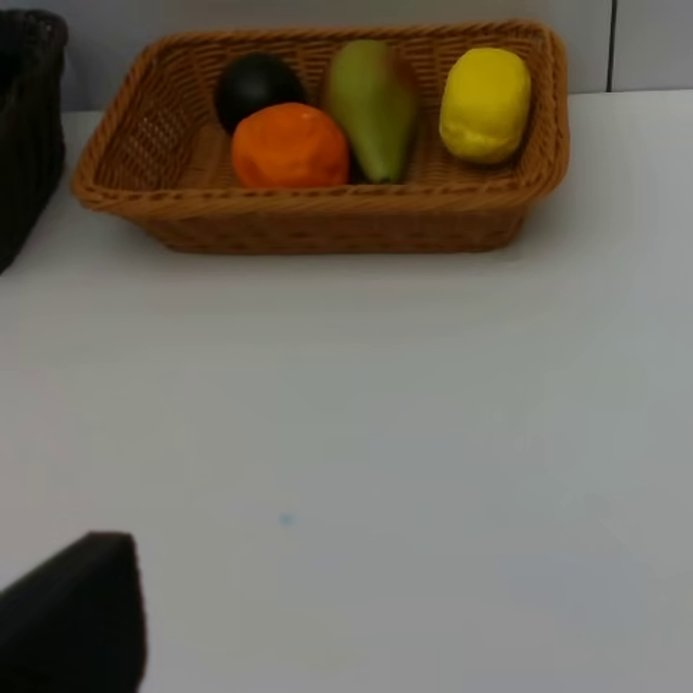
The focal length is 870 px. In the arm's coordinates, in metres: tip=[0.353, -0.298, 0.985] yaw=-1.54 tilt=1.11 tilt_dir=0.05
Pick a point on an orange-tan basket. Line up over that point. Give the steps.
Orange-tan basket: at (334, 218)
Where the gripper would land: below the image
Error right in the image ≈ -0.085 m
Error up in the image ≈ 0.342 m
Image right, in the arm's axes = (cos(yaw), sin(yaw)) = (cos(-1.54), sin(-1.54)) = (0.031, -1.000)
Image up, in the arm's axes = (-sin(yaw), cos(yaw)) = (1.000, 0.031)
Move = error right × image right + error up × image up = -0.085 × (0.031, -1.000) + 0.342 × (1.000, 0.031) = (0.339, 0.096) m
Goal = tip + move = (0.353, -0.298) + (0.339, 0.096) = (0.692, -0.202) m
Distance to move = √(0.339² + 0.096²) = 0.352 m
Already lined up (within 0.02 m)? 0.352 ≥ 0.02, so no
